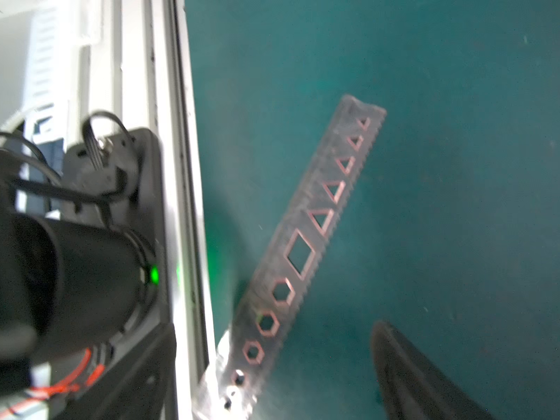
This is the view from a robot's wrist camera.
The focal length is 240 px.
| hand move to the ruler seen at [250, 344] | left: 0.014 meters, down: 0.049 meters, forward: 0.033 meters |
